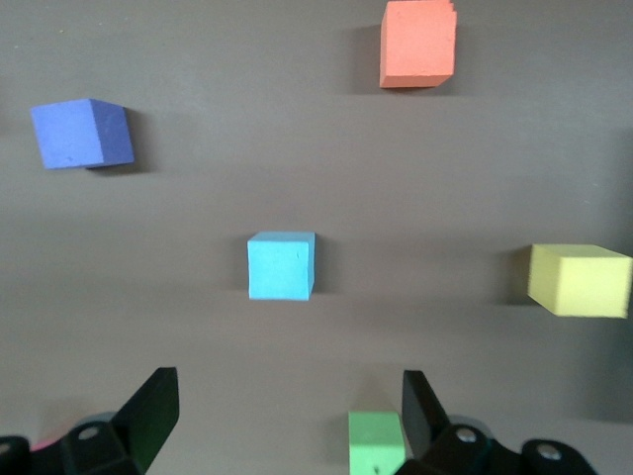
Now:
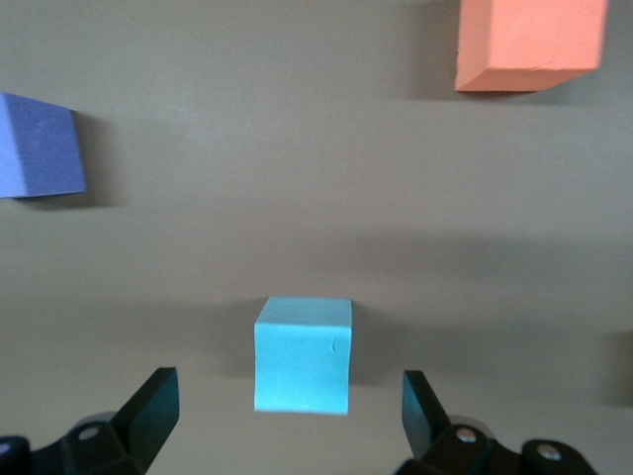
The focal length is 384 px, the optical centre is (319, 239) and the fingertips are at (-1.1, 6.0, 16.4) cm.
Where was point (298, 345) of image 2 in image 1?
[275, 254]
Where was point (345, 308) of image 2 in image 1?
[309, 236]
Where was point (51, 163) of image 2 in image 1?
[115, 143]
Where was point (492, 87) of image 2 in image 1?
[401, 85]
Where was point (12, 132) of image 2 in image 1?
[95, 123]
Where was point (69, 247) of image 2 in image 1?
[124, 201]
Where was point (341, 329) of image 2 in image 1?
[302, 243]
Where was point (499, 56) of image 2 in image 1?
[392, 68]
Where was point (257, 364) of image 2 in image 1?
[250, 267]
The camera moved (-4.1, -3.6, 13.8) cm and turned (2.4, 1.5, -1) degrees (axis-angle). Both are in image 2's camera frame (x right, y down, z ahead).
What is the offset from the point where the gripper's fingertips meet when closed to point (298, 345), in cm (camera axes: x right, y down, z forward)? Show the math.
Match in image 1: (275, 254)
Lens distortion: small
Without the rotation = (275, 254) rotated by (-2.4, -1.5, 1) degrees = (264, 269)
Parallax in y = 269 - 345 = -76 px
Pixels from centre = 269 - 239 = 30 px
Depth = (focal length * move down - pixels from centre * move ahead) / parallax = (384 * (-3.6) - 30 * 13.8) / (-76) = (-1382.4 - 414) / (-76) = -1796.4 / (-76) = 23.6 cm
Right of the camera = (x - centre x) * depth / focal length = (298 - 319) * 23.6 / 384 = -1.3 cm
Down from the camera = (y - centre y) * depth / focal length = (345 - 239) * 23.6 / 384 = 6.5 cm
From the fingertips = (right, down, depth) - fingertips = (-1.3, 6.5, 23.6) - (-1.1, 6.0, 16.4) = (-0.2, 0.5, 7.2) cm
Between the fingers? no
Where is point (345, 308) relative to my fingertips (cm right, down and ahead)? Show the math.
Match in image 1: (309, 236)
Lens distortion: small
Without the rotation = (309, 236) rotated by (-2.4, -1.5, 1) degrees = (299, 252)
Parallax in y = 252 - 308 = -56 px
Pixels from centre = 252 - 239 = 13 px
Depth = (focal length * move down - pixels from centre * move ahead) / parallax = (384 * (-3.6) - 13 * 13.8) / (-56) = (-1382.4 - 179.4) / (-56) = -1561.8 / (-56) = 27.9 cm
Right of the camera = (x - centre x) * depth / focal length = (345 - 319) * 27.9 / 384 = 1.9 cm
Down from the camera = (y - centre y) * depth / focal length = (308 - 239) * 27.9 / 384 = 5.0 cm
From the fingertips = (right, down, depth) - fingertips = (1.9, 5.0, 27.9) - (-1.1, 6.0, 16.4) = (3.0, -1.0, 11.5) cm
Between the fingers? no
